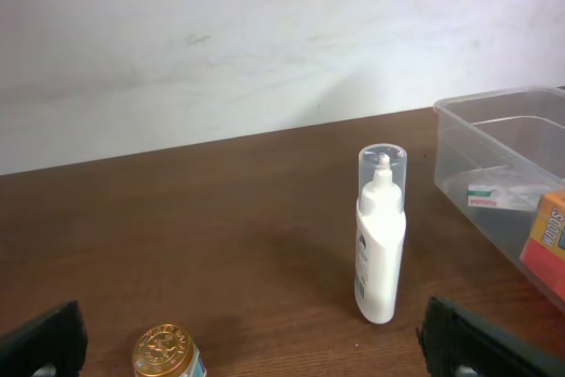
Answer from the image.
Operator check: the container located at 519,133 left or right of TCP? Tell me briefly. Answer: Easy: right.
What's the along-axis gap between the gripper tips and the bottle located at 380,218? Use inches. Tell me briefly. Answer: About 4.9 inches, forward only.
Give me the in-plane correction for aiming the gripper at the jar. Use inches. Tell me briefly. Answer: Roughly 2.2 inches to the left and 4.6 inches down.
What's the along-axis gap between the gripper tips and the container located at 519,133? Use inches. Tell me briefly. Answer: Something like 12.7 inches.
How far forward, along the gripper's axis, is the jar from the tips of the jaws? Use inches. Tell me briefly. Answer: 3.1 inches.
Measure the sideways offset of the bottle located at 380,218 from the jaws. Use inches. Tell me briefly. Answer: Roughly 3.2 inches to the right.
